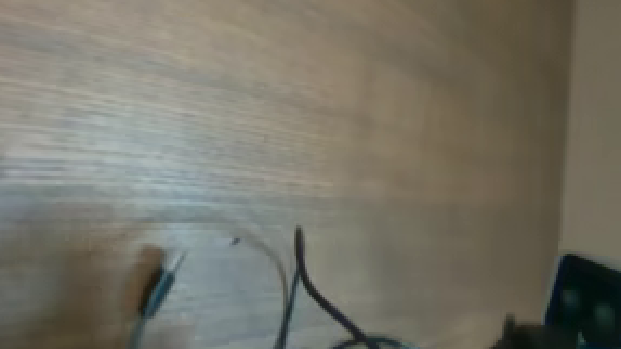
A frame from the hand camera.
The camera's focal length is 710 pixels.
Estimate the distance from the camera to the surface at (x=271, y=118).
a. 39.5cm
b. 79.0cm
a.
How far does the camera sit from the surface at (x=176, y=280)?
a. 33.7cm
b. 16.5cm
a.
Find the real distance, not the image one, between the surface at (x=59, y=220) and the surface at (x=299, y=55).
a. 18.6cm
b. 8.7cm
a.
What is the direct line distance between the surface at (x=31, y=202) and the surface at (x=358, y=70)?
a. 13.1cm
b. 25.8cm
b.
which is nearer, the surface at (x=299, y=55) or the surface at (x=31, y=202)
a. the surface at (x=299, y=55)
b. the surface at (x=31, y=202)
b.
Is the surface at (x=358, y=70) located more distant from the camera compared to the surface at (x=59, y=220)?
a. Yes
b. No
a.
I want to know how far the surface at (x=258, y=211) is from the camera.
a. 70.0cm
b. 12.0cm
c. 21.6cm
d. 38.9cm
d.
